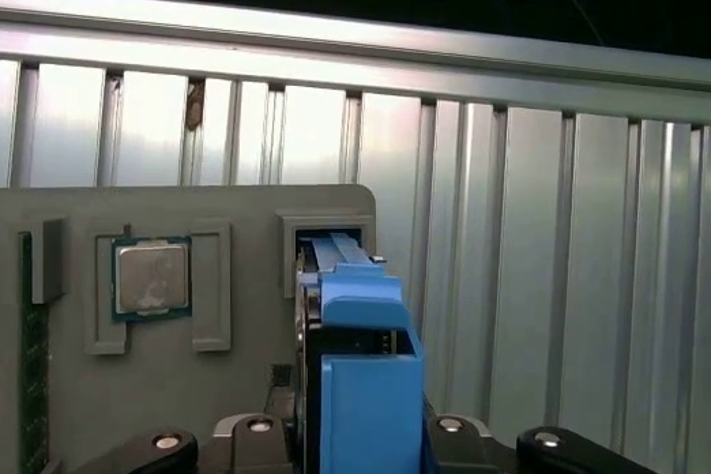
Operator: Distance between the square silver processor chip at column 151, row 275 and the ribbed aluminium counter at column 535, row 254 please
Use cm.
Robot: 19.9 cm
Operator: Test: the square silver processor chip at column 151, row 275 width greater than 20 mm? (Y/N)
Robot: Y
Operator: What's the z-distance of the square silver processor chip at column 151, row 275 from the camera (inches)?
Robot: 9.7 in
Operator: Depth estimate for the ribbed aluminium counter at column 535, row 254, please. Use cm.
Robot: 29.0 cm
